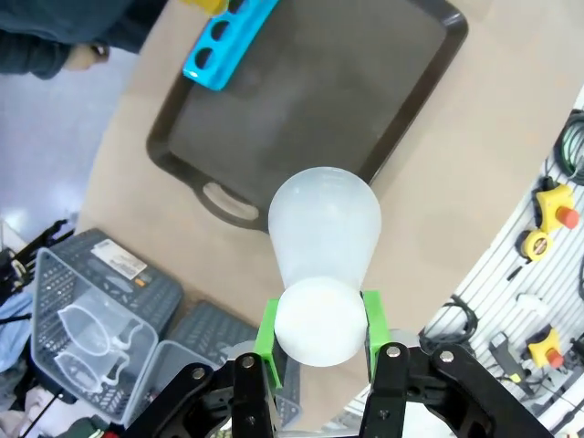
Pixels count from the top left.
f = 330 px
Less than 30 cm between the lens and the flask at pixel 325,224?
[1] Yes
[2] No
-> [1]
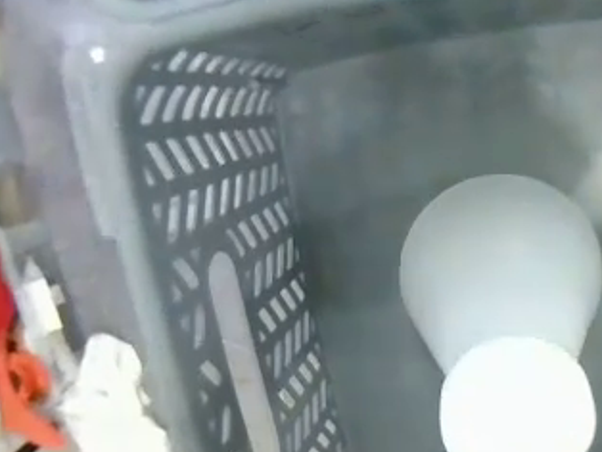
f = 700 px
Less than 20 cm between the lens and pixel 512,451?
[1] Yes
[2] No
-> [1]
